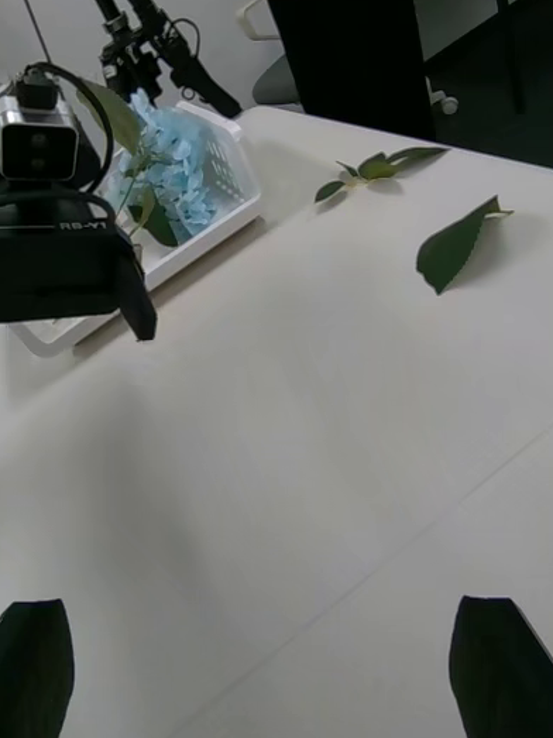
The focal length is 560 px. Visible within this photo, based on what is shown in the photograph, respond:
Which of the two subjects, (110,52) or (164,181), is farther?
(110,52)

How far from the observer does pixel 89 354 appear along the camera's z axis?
2.232 ft

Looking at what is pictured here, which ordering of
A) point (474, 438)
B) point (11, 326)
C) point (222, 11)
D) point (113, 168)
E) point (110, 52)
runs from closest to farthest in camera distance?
point (474, 438), point (11, 326), point (113, 168), point (110, 52), point (222, 11)

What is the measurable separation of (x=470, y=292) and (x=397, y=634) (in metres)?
0.277

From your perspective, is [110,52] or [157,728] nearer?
[157,728]

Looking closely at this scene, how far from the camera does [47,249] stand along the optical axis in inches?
13.04

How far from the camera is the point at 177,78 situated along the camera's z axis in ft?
3.227

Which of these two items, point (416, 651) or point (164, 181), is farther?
point (164, 181)

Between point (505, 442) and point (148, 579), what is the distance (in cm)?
27.3

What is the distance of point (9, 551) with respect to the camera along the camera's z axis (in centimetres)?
50.7

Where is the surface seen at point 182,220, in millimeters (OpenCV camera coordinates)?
(-125, -198, 725)

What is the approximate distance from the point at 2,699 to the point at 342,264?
52.8 cm

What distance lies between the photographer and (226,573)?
1.294 ft

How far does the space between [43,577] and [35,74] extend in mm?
388

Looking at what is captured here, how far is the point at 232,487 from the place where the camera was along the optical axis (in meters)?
0.443

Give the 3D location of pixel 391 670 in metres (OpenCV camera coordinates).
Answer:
(0.062, 0.164, 0.311)

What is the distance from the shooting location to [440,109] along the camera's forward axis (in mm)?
2185

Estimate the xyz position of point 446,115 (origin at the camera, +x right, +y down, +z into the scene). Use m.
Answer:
(0.682, -1.021, 2.204)

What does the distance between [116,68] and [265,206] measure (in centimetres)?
53.2

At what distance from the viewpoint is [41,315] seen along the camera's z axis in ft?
1.151

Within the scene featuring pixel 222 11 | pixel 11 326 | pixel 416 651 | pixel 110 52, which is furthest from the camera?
pixel 222 11

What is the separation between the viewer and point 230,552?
1.326 feet

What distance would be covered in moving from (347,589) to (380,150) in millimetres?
552
